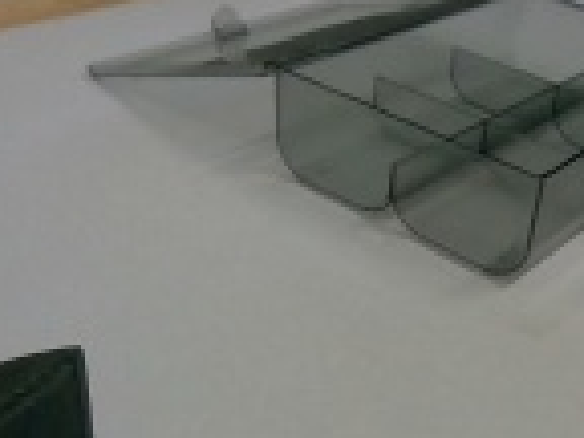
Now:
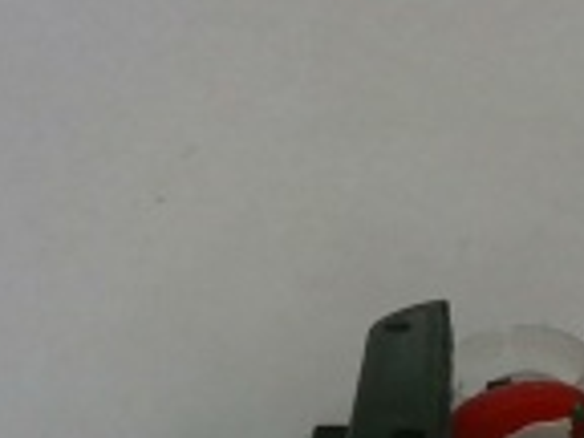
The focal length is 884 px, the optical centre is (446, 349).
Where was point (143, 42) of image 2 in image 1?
[294, 357]
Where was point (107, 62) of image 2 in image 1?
[269, 367]
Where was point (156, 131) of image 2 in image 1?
[300, 414]
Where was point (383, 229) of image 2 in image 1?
out of view
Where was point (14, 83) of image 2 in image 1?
[206, 373]
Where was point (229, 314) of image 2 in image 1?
out of view
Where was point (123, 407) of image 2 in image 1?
out of view
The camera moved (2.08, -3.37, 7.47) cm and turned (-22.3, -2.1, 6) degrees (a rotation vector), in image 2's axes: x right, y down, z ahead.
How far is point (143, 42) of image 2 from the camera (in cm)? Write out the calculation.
Match in image 1: (294, 357)
Lens distortion: small
With the camera's turn undone = (294, 357) rotated by (22.3, 2.1, -6) degrees = (300, 13)
Shift in x = 300 - 143 = 157 px
Pixels from centre = 300 - 446 = -146 px
Depth = (focal length × move right - pixels from centre × move ahead) / shift = (884 × 2.08 - (-146) × 7.47) / 157 = (1838.72 - (-1090.62)) / 157 = 2929.34 / 157 = 18.7 cm
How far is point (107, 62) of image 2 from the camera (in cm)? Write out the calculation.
Match in image 1: (269, 367)
Lens distortion: small
With the camera's turn undone = (269, 367) rotated by (22.3, 2.1, -6) degrees = (276, 28)
Shift in x = 276 - 107 = 169 px
Pixels from centre = 276 - 446 = -170 px
Depth = (focal length × move right - pixels from centre × move ahead) / shift = (884 × 2.08 - (-170) × 7.47) / 169 = (1838.72 - (-1269.9)) / 169 = 3108.62 / 169 = 18.4 cm
